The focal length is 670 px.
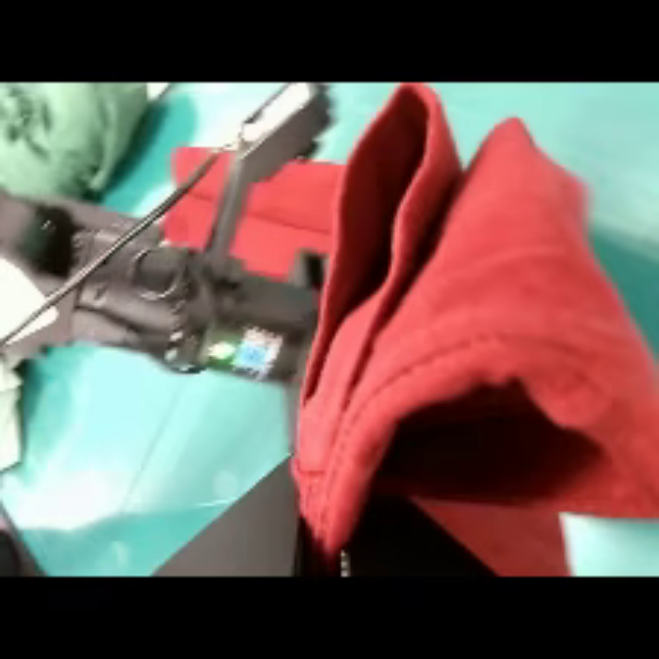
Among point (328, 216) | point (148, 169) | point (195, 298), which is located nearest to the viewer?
point (195, 298)

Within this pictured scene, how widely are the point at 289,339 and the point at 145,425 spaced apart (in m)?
0.310

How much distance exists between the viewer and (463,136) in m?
0.432

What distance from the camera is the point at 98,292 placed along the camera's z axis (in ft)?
1.078

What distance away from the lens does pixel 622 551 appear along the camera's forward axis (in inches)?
13.71

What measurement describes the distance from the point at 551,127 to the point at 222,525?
0.360 meters

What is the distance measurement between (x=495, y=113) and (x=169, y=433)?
0.362 m

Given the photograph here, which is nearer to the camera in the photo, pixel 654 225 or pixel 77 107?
pixel 654 225

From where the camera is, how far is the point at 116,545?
629 mm

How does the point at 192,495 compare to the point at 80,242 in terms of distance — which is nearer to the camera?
the point at 80,242

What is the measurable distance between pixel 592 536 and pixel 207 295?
0.237 metres

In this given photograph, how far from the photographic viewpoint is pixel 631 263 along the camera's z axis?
0.359 meters

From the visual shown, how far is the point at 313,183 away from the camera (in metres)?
0.464

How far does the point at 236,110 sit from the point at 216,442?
283mm

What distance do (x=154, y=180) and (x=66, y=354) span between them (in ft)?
0.680

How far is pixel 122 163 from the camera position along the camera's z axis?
679 mm

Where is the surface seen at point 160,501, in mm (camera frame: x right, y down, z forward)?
(-110, 119, 592)

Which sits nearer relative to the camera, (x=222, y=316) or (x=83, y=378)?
(x=222, y=316)

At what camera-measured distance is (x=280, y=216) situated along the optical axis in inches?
18.96

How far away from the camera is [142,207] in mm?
652

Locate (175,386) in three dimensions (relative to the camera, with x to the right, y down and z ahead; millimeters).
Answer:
(-97, 18, 593)

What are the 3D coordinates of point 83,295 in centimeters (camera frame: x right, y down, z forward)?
(-9.9, -3.5, 32.9)

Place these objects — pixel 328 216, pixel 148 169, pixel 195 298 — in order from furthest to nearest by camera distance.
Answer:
1. pixel 148 169
2. pixel 328 216
3. pixel 195 298
